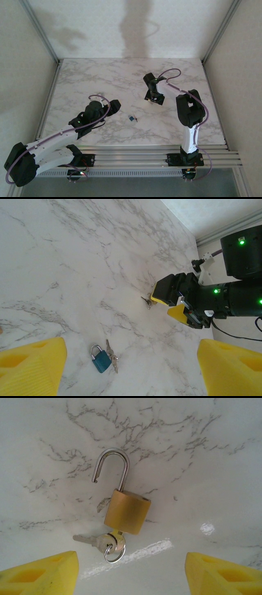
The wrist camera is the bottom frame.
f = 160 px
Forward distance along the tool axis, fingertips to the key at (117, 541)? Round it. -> 2 cm
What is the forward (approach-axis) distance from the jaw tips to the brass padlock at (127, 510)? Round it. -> 2 cm
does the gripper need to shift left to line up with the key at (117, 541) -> Yes
